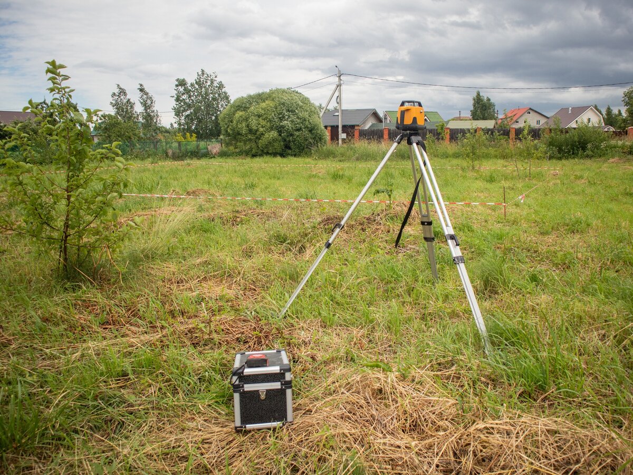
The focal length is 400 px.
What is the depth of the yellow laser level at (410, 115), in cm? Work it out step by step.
Opposite edges: (410, 100), (410, 131)
Actual size ≈ 23.1 cm
Apparent size = 131 - 100 = 31 px
Depth = focal length * actual size / apparent size = 400 * 23.1 / 31 = 298.1 cm
